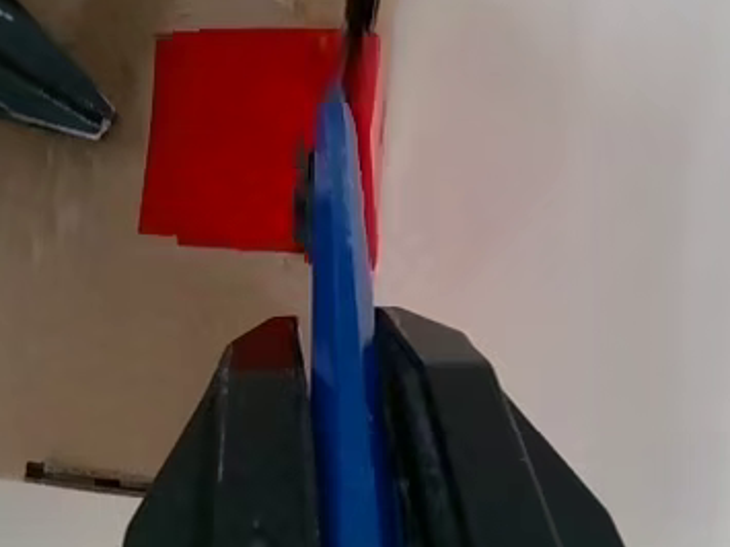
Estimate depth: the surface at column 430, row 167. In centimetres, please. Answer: 22.0
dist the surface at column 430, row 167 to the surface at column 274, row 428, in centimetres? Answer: 16.0
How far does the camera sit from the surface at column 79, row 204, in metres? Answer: 0.161
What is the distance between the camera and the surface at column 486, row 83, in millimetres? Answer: 221
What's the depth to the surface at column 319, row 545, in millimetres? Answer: 62
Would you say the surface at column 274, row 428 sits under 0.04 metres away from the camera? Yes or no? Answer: no
